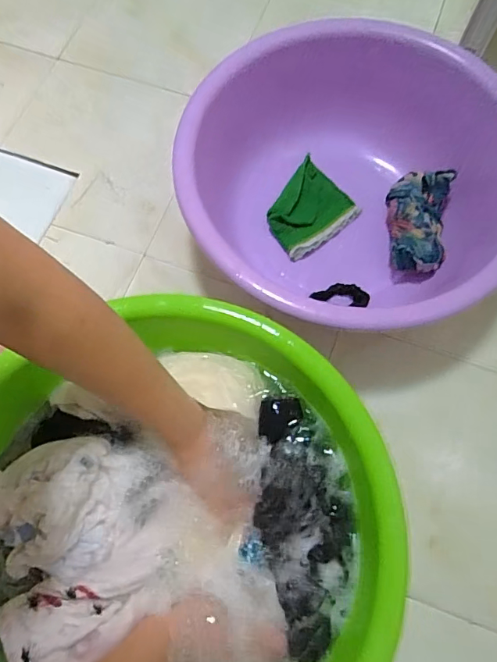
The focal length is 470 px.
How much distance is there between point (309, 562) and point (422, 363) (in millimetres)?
303

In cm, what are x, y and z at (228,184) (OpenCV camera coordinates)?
(-3.2, -23.6, 75.9)

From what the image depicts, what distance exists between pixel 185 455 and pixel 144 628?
0.521 feet

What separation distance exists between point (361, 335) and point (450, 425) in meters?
0.16

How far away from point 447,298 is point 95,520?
423 mm

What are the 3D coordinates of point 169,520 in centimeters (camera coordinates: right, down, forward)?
(-8.0, 19.3, 47.8)

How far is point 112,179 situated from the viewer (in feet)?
2.35

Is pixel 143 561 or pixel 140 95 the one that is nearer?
pixel 143 561

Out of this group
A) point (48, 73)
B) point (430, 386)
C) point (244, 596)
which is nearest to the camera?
point (244, 596)

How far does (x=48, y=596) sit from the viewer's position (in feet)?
1.43

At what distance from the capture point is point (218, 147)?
2.419 ft

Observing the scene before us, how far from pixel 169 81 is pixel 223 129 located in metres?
0.16

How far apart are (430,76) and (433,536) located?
57.8cm

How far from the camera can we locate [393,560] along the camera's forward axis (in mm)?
427

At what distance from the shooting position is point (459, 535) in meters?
0.56

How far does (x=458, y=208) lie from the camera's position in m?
0.64

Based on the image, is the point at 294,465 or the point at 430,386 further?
the point at 430,386

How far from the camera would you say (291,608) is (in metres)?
0.43

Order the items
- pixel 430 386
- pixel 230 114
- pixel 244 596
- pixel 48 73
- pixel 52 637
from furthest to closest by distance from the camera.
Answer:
pixel 48 73 > pixel 230 114 > pixel 430 386 > pixel 244 596 > pixel 52 637

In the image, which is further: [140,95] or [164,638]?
[140,95]

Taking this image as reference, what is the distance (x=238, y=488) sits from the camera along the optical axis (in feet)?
1.59

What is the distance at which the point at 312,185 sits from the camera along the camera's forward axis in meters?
0.70

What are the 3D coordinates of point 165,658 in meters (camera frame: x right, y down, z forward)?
(-0.075, 0.295, 0.424)
